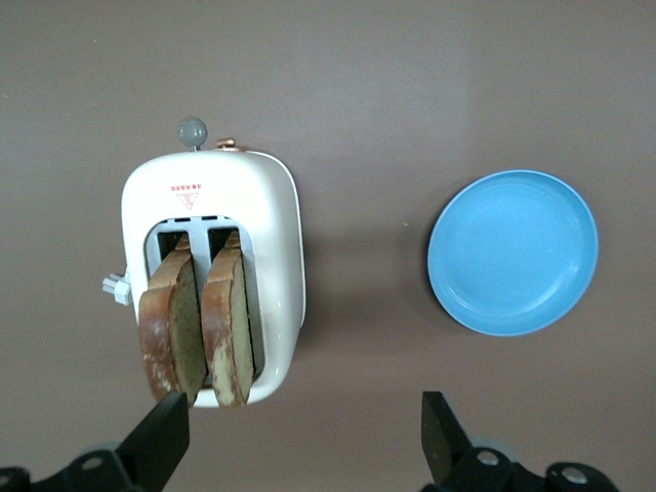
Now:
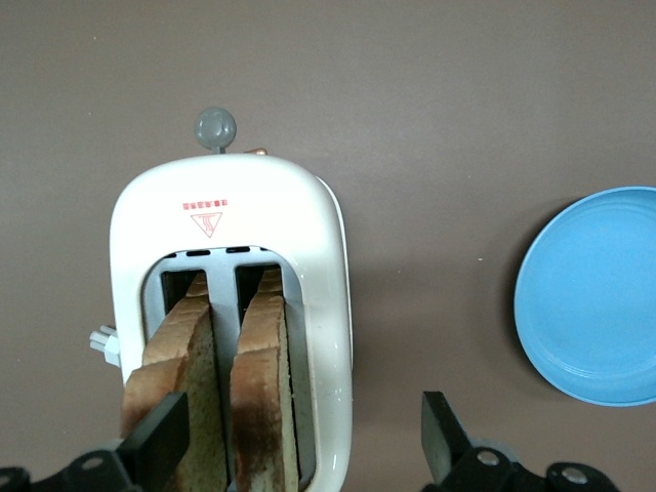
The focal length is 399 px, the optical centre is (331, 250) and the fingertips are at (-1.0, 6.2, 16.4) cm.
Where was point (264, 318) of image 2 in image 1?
[225, 262]
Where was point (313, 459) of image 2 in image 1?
[262, 360]
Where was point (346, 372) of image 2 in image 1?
[287, 301]
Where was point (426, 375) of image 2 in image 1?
[363, 313]
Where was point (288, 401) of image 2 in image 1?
[243, 317]
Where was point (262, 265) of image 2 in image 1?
[226, 228]
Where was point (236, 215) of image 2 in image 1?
[208, 194]
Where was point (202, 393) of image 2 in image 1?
[186, 310]
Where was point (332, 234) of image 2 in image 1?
[275, 207]
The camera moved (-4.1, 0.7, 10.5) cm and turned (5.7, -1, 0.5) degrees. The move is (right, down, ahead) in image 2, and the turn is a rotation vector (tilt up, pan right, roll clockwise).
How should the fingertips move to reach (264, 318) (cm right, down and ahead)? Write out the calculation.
In image 1: (225, 262)
Lens distortion: small
With the camera's turn undone = (225, 262) rotated by (-5.7, 1, -0.5) degrees = (232, 303)
Disparity in x = 232 − 264 = -32 px
Pixels from centre = 232 − 331 = -99 px
Depth = (focal length × move right − pixels from centre × move ahead) ÷ disparity = (399 × (-4.1) − (-99) × 10.5) ÷ (-32) = (-1635.9 − (-1039.5)) ÷ (-32) = -596.4 ÷ (-32) = 18.6 cm
Right of the camera = (x − centre x) × depth ÷ focal length = (264 − 331) × 18.6 ÷ 399 = -3.1 cm
Down from the camera = (y − centre y) × depth ÷ focal length = (318 − 250) × 18.6 ÷ 399 = 3.2 cm
Offset = (right, down, depth) − fingertips = (-3.1, 3.2, 18.6) − (-1.0, 6.2, 16.4) = (-2.1, -3.0, 2.2) cm
Would the fingertips close on that exact spot? no
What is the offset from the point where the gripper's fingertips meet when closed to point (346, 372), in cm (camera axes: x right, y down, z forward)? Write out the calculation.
In image 1: (287, 301)
Lens distortion: small
With the camera's turn undone = (287, 301) rotated by (-5.7, 1, -0.5) degrees = (294, 342)
Disparity in x = 294 − 346 = -52 px
Pixels from centre = 294 − 331 = -37 px
Depth = (focal length × move right − pixels from centre × move ahead) ÷ disparity = (399 × (-4.1) − (-37) × 10.5) ÷ (-52) = (-1635.9 − (-388.5)) ÷ (-52) = -1247.4 ÷ (-52) = 24.0 cm
Right of the camera = (x − centre x) × depth ÷ focal length = (346 − 331) × 24.0 ÷ 399 = 0.9 cm
Down from the camera = (y − centre y) × depth ÷ focal length = (372 − 250) × 24.0 ÷ 399 = 7.3 cm
Offset = (right, down, depth) − fingertips = (0.9, 7.3, 24.0) − (-1.0, 6.2, 16.4) = (1.9, 1.1, 7.6) cm
Would the fingertips close on that exact spot? no
